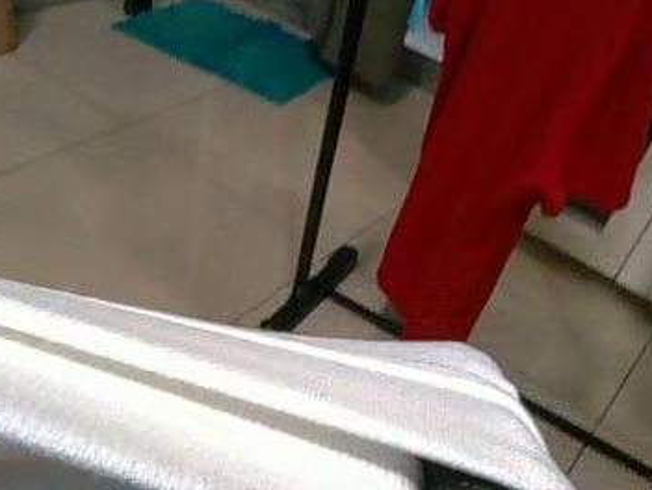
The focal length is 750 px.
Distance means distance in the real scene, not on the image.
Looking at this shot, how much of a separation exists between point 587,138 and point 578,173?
3.7 cm

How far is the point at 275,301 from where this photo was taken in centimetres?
124.3

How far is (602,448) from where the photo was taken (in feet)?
3.508

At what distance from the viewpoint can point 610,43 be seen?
2.207 ft

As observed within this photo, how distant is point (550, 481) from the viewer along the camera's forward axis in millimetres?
67

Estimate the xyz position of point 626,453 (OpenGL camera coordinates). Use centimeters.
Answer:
(44.3, -30.9, -107.1)

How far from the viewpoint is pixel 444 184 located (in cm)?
88.9

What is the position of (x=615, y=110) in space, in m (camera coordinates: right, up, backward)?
(0.272, 0.126, -0.710)

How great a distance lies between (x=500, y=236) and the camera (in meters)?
0.842

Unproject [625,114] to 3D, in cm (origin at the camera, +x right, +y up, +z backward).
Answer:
(28.1, 12.2, -70.9)

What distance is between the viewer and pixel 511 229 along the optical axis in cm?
83.4

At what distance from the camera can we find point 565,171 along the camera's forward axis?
745 mm

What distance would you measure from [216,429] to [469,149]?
799mm

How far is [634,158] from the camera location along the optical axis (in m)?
0.726
